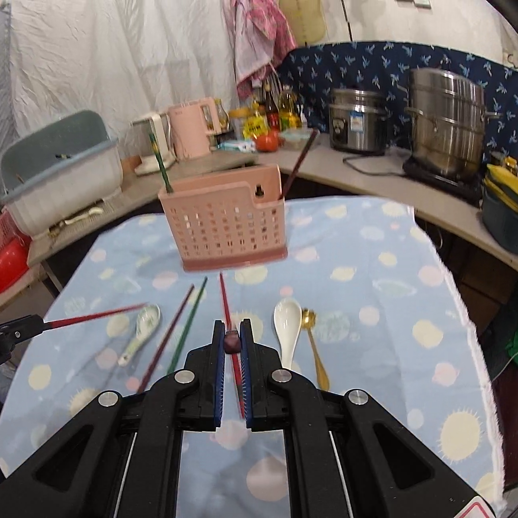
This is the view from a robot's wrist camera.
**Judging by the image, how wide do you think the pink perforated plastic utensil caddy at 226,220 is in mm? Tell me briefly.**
Roughly 181mm.

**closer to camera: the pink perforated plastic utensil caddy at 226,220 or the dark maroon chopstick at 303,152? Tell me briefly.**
It looks like the dark maroon chopstick is nearer.

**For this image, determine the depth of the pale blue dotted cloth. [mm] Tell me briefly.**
261mm, roughly.

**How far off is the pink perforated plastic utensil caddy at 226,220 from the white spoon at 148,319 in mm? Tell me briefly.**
Estimated: 194mm.

